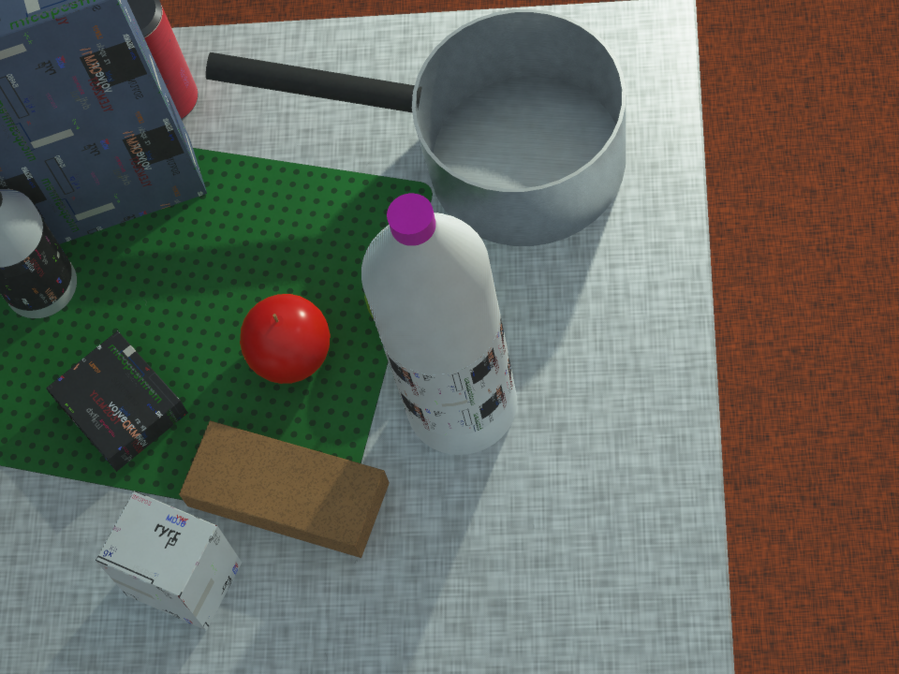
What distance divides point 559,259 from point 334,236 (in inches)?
7.42

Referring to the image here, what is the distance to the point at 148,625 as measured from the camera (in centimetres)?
144.2

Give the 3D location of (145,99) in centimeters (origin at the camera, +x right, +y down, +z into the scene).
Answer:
(-23.4, -18.3, 145.6)

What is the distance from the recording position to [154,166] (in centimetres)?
153.7

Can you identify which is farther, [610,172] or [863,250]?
[863,250]

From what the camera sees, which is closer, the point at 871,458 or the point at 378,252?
the point at 378,252

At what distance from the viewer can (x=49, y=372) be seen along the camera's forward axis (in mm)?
1543

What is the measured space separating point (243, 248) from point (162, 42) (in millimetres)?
181

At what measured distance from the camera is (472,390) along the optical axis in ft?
4.499

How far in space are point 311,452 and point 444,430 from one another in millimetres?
107

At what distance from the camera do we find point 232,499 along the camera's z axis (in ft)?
4.742

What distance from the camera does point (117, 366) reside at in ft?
4.946

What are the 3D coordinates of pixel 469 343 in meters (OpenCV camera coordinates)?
(0.014, 0.004, 1.305)

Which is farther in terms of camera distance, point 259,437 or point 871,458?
point 871,458

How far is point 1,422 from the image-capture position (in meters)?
1.528

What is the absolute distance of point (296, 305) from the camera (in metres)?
1.475

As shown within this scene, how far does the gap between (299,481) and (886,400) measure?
1163 millimetres
